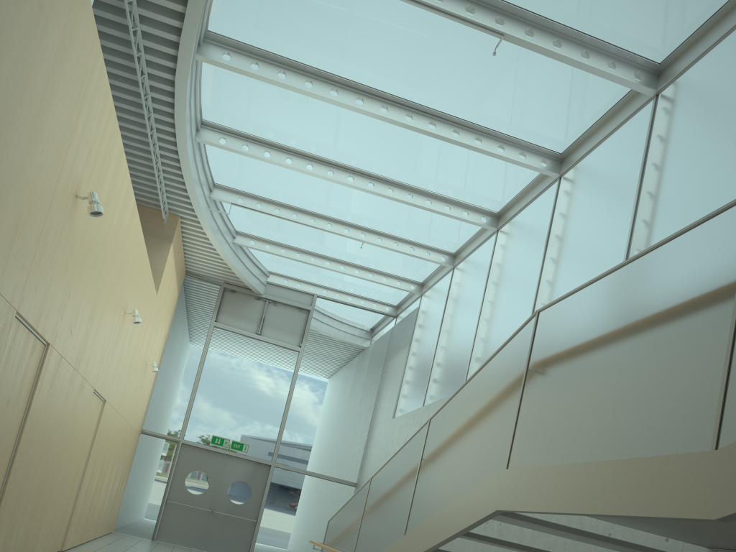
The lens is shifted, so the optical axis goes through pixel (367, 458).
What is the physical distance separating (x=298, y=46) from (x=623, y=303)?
547 cm

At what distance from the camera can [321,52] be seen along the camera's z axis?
21.4ft

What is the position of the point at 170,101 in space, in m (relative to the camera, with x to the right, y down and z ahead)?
(-2.27, -4.11, 7.03)

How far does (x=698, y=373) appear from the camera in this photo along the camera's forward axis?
2304 millimetres

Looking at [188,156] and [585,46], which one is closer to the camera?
[585,46]

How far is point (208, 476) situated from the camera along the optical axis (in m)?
13.0

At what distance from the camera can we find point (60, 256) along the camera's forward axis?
15.7ft

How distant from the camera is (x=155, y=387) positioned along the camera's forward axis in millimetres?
12748

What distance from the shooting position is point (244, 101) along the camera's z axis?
7587mm

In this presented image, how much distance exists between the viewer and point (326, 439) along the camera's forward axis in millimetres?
13634

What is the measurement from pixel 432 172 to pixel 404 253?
2.31m

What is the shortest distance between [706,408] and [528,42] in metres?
5.01

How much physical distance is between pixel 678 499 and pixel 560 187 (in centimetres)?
652

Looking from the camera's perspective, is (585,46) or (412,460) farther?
(585,46)

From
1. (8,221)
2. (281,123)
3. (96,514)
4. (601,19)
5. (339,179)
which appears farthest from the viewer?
(96,514)

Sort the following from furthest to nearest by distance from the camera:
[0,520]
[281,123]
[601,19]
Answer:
[281,123] → [601,19] → [0,520]

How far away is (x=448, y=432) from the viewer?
15.3ft

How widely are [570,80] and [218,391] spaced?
8940 mm

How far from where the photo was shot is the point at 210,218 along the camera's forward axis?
33.5 ft

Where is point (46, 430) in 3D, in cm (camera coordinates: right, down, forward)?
(-298, -27, 566)

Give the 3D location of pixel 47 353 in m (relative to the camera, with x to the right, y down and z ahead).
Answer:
(-2.68, -0.88, 5.10)

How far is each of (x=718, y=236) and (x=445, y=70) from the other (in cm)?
524

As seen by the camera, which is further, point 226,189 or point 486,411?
point 226,189
